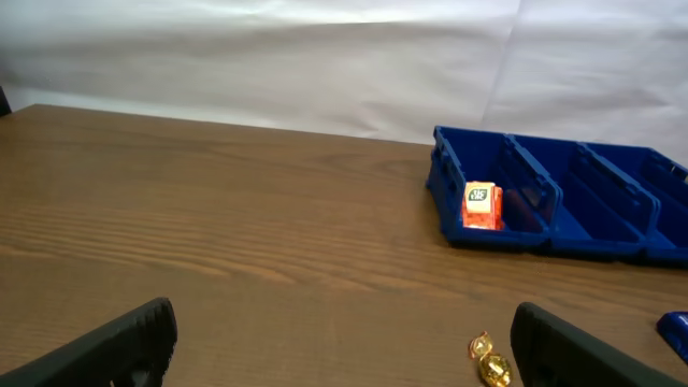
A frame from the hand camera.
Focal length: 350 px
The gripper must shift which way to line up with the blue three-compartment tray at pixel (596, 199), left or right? right
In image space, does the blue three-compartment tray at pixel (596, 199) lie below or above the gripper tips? above
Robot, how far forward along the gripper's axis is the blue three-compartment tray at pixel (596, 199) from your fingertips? 314 millimeters
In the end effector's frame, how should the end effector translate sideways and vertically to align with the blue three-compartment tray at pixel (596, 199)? right by 289 millimeters / down by 115 millimeters
